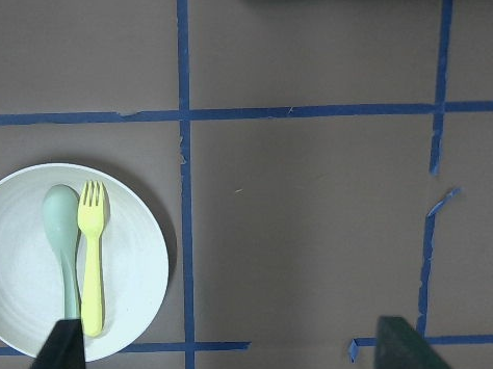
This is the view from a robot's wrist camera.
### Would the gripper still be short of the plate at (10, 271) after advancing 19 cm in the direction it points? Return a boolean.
True

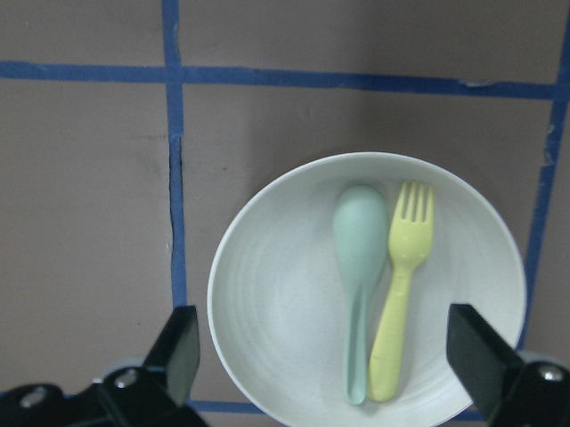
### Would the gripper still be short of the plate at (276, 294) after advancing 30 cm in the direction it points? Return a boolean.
False

